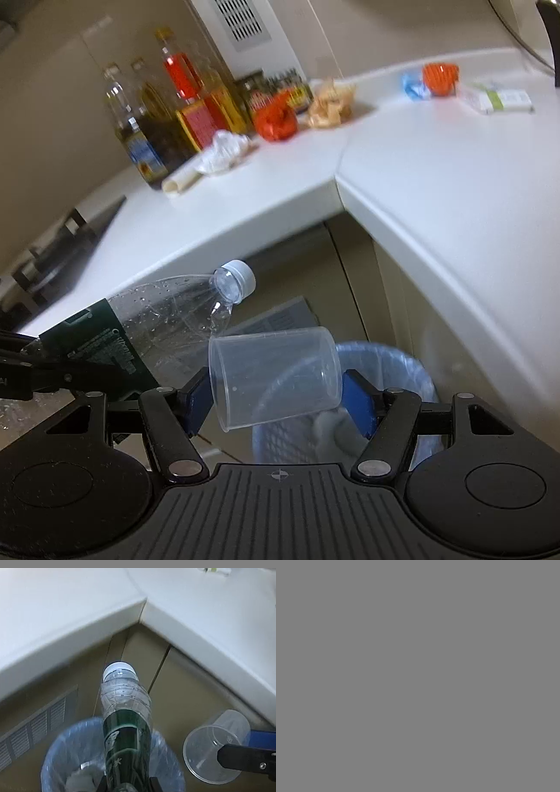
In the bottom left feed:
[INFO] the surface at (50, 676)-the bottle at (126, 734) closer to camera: bottle at (126, 734)
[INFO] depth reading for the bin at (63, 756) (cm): 44
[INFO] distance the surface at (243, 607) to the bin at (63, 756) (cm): 41
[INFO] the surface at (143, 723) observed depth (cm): 15
